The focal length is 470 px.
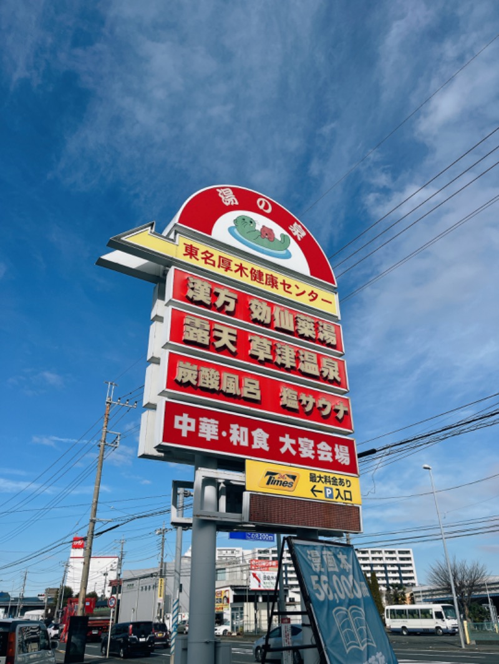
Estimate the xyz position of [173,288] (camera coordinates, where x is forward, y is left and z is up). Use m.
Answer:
(11.66, 1.91, 1.09)

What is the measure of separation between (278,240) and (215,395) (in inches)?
243

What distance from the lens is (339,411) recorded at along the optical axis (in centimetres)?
1330

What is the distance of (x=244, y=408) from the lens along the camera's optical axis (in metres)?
11.4

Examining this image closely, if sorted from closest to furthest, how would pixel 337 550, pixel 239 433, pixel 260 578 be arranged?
pixel 337 550, pixel 239 433, pixel 260 578

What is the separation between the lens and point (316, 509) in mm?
10992

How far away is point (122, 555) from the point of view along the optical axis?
6025cm

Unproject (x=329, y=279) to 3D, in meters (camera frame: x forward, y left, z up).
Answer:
(15.38, -2.63, 1.74)

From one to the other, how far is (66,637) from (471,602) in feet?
171

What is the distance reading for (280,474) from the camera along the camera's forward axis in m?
11.0

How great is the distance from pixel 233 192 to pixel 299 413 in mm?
7180

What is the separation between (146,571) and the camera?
7169 cm

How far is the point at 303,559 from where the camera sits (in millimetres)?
7129

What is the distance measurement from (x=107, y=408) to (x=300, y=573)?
2643 cm

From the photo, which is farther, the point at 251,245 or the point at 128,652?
the point at 128,652

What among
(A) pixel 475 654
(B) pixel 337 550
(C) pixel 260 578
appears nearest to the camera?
(B) pixel 337 550

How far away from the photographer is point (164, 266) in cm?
1235

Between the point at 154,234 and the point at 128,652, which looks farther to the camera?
the point at 128,652

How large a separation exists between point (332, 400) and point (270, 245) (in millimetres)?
5171

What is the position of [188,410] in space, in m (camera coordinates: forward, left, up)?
(10.45, 1.38, -1.77)

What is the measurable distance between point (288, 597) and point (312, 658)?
52864mm

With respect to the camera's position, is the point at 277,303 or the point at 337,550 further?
the point at 277,303

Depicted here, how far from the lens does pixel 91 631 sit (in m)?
34.7
